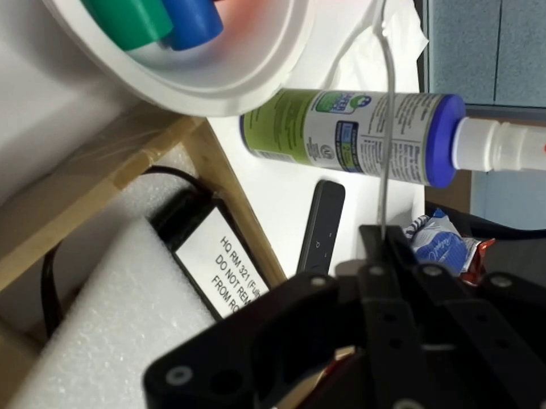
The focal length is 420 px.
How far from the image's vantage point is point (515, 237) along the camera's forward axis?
4.015 feet

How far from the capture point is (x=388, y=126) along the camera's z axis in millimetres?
216

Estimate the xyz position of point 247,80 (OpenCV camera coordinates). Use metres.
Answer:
(-0.012, -0.059, 0.202)

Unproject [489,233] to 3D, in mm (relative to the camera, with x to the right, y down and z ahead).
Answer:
(684, 91, 1272)

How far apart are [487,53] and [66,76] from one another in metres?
2.264

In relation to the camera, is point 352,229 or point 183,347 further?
point 352,229

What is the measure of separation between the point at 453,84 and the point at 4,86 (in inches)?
93.61

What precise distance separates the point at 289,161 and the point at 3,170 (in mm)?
156

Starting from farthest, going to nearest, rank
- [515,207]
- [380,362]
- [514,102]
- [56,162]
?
[515,207] > [514,102] > [56,162] > [380,362]

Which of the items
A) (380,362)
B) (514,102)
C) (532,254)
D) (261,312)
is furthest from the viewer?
(514,102)

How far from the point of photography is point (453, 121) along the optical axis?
0.207 meters

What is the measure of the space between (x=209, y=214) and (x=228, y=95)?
0.071m

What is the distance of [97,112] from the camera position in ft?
0.690

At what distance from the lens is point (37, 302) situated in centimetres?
18.7

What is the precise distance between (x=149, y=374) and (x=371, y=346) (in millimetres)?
46

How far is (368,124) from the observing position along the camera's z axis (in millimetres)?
223

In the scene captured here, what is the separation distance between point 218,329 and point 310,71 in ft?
0.898

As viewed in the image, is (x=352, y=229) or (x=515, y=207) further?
(x=515, y=207)

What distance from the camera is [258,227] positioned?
0.258 metres

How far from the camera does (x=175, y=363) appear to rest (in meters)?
0.090

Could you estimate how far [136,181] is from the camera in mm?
215

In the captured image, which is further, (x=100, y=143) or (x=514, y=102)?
(x=514, y=102)

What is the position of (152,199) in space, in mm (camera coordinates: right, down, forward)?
(-63, -3, 225)
